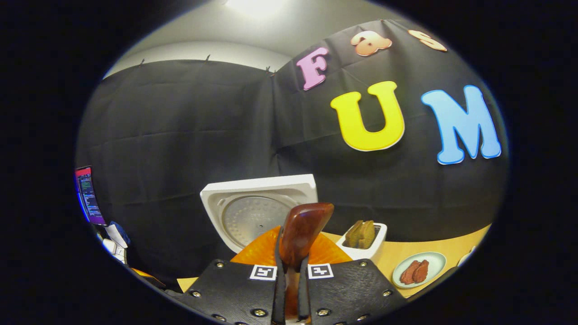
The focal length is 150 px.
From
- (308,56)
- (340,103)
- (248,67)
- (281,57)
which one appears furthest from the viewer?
(281,57)

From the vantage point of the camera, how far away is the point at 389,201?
0.447 m

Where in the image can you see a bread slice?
(365, 239)

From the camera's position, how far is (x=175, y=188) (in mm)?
658

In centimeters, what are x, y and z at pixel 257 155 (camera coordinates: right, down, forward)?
(-20.6, -7.9, 92.1)

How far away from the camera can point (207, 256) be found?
691mm

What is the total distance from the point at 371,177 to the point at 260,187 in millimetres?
466

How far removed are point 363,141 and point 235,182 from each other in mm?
494

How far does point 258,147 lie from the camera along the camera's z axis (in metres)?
0.932

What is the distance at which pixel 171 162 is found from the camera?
0.643 metres

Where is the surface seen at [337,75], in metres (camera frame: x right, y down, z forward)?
(0.238, -0.505, 0.555)

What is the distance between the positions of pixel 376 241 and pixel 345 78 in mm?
735

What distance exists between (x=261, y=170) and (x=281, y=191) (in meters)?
0.719

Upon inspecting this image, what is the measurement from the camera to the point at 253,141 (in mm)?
917

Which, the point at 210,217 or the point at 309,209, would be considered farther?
the point at 210,217

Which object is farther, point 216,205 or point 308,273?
point 216,205

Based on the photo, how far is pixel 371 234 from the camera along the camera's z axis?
307 millimetres

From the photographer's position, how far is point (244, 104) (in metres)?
0.911
